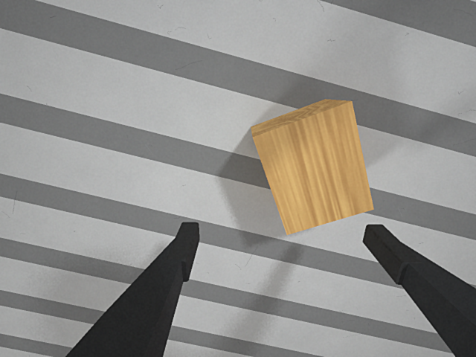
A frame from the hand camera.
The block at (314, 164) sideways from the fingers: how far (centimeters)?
1.4 cm to the right
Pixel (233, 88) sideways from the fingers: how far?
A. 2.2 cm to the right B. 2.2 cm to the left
B. 2.2 cm to the left
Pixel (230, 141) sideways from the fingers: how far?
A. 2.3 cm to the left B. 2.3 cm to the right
A. 2.3 cm to the left
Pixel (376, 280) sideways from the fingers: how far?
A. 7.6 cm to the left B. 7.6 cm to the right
B. 7.6 cm to the right
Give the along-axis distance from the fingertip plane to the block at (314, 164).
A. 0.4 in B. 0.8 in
A. 0.4 in
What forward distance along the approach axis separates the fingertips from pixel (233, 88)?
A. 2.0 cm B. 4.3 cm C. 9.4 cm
B. 4.3 cm
